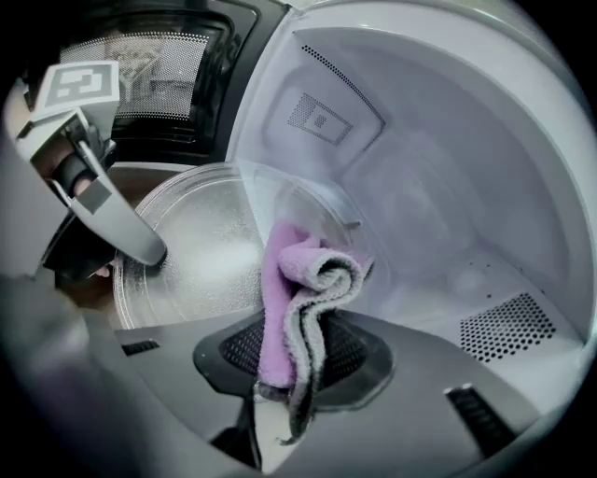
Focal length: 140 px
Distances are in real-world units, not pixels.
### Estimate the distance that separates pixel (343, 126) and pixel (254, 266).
approx. 29.5 centimetres

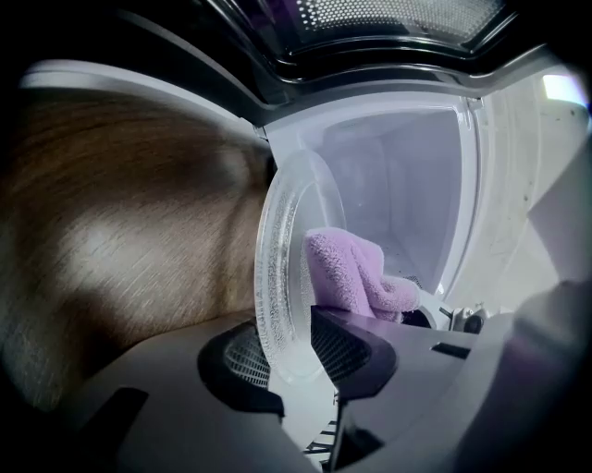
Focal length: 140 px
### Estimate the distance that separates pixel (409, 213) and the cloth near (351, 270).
approx. 31.6 centimetres

